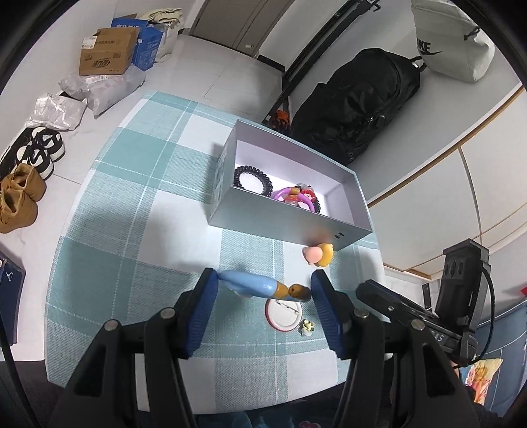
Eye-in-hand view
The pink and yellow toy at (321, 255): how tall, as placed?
It stands 2.6 cm high.
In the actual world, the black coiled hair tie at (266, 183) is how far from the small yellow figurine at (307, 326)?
Straight line: 17.1 cm.
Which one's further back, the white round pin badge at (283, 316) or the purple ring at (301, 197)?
The purple ring is further away.
